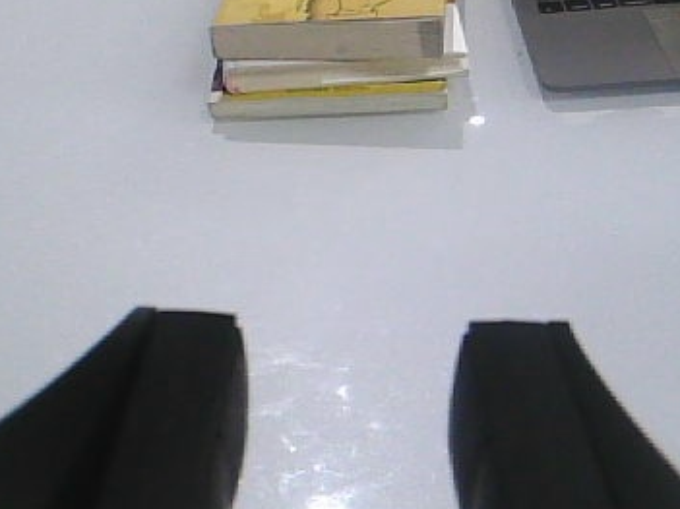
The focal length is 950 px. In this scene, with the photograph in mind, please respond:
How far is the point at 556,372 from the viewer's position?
10.5 cm

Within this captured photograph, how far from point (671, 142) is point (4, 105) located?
0.432 metres

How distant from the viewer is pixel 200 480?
0.087 metres

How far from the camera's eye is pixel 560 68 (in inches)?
24.04

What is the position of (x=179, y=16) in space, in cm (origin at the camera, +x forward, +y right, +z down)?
(71.2, -12.3, -18.1)

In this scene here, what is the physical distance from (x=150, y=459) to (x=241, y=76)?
52.4 cm

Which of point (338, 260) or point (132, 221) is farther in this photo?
point (132, 221)

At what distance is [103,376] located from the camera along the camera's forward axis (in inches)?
3.87

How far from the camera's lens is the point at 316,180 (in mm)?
561

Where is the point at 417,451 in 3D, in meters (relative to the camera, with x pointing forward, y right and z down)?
(0.423, 0.034, 0.085)

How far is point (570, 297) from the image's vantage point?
0.481 metres

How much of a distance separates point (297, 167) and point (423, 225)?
92 mm

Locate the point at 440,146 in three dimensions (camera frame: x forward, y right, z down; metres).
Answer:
(0.577, 0.062, -0.066)

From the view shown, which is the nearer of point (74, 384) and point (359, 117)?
point (74, 384)

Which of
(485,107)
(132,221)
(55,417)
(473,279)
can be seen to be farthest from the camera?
(485,107)

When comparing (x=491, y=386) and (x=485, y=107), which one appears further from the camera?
(x=485, y=107)

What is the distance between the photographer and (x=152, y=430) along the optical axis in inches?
3.68

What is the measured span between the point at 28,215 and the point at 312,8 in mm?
210

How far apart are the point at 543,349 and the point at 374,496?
1.029 feet

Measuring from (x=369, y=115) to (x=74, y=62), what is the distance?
0.225 meters

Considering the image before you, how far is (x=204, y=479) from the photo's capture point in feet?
0.286

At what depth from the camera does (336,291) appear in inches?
19.52

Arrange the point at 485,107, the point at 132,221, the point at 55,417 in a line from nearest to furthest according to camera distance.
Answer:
the point at 55,417 → the point at 132,221 → the point at 485,107
